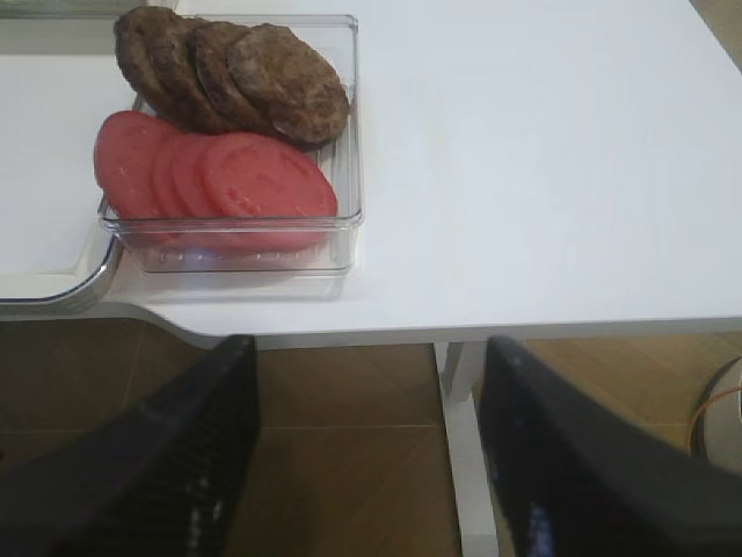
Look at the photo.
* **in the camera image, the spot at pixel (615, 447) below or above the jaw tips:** below
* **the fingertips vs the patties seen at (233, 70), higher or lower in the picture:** lower
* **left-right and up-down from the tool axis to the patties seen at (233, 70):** 80 millimeters to the left; 50 millimeters up
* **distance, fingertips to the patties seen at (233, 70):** 261 millimeters
